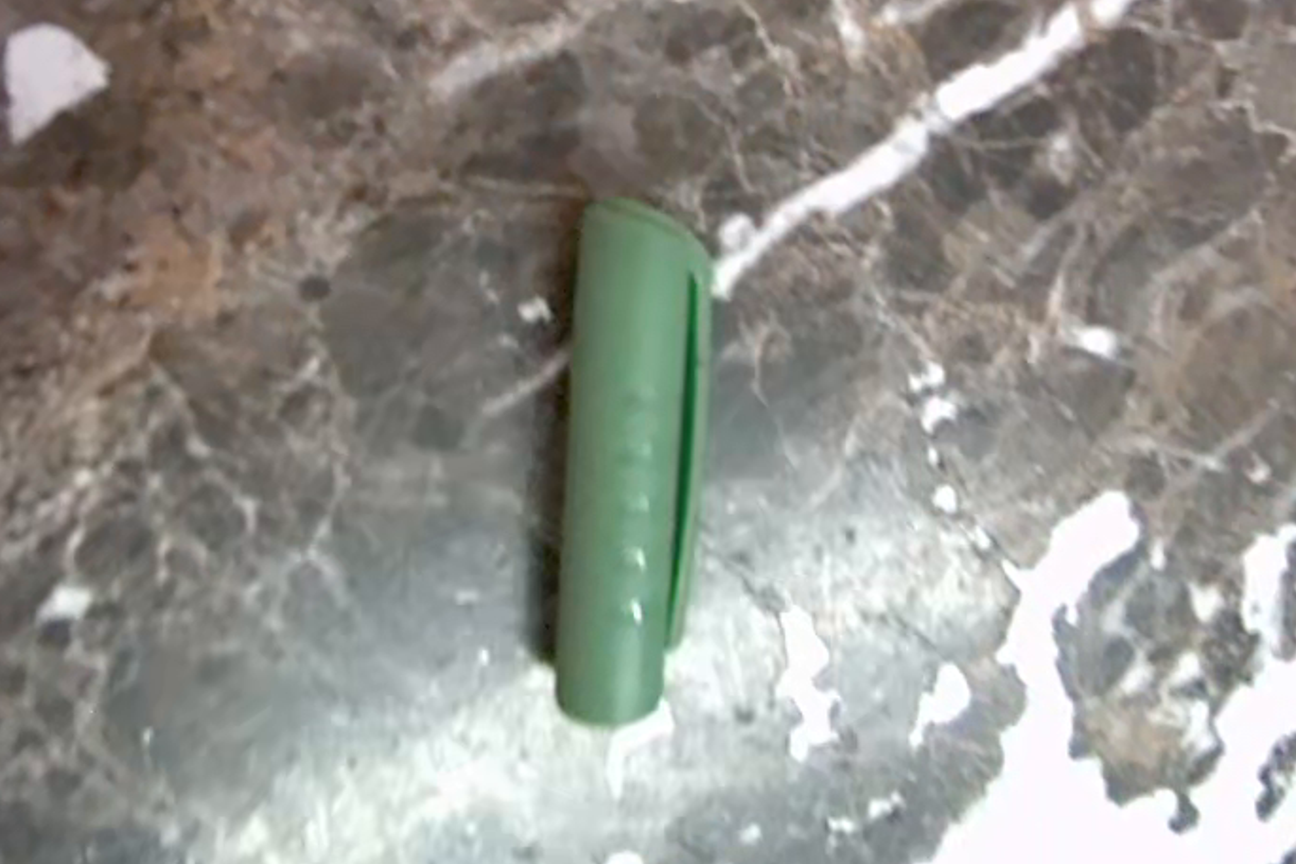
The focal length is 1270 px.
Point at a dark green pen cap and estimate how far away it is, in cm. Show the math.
Location: (642, 269)
Opposite edges: (619, 725), (648, 206)
Apparent span = √((648 - 619)² + (725 - 206)²) = 520 px
Real span ≈ 5.8 cm
Depth = focal length · real span / apparent span = 1270 · 5.8 / 520 = 14.2 cm
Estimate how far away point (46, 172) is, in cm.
12.7
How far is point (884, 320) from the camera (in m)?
0.168
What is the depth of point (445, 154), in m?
0.142
